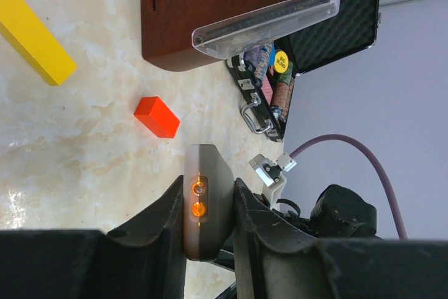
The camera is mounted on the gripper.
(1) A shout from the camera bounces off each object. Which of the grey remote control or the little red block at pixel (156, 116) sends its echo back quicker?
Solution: the grey remote control
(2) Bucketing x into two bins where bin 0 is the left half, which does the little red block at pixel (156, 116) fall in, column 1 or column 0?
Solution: column 0
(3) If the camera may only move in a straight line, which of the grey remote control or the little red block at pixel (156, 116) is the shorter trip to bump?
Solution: the grey remote control
